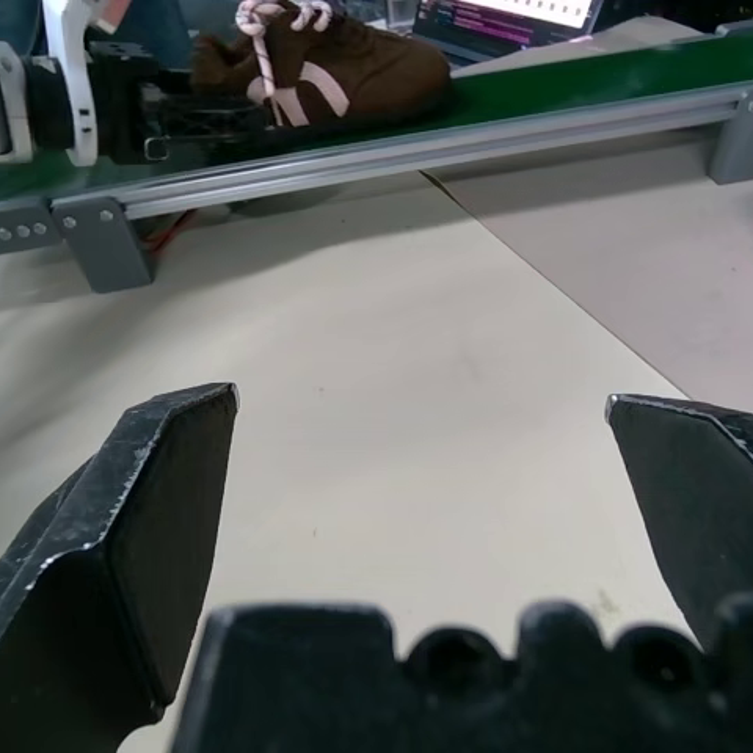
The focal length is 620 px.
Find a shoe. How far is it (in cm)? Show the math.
Location: (305, 61)
Edge pixels: (193, 64), (447, 64)
Size in the image = 447 - 193 = 254 px
Actual size ≈ 15.9 cm
Distance from the camera = focal length · actual size / size in the image = 620 · 15.9 / 254 = 38.8 cm
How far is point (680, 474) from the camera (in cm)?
8.4
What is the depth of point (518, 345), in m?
0.365
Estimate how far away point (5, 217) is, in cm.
36.6
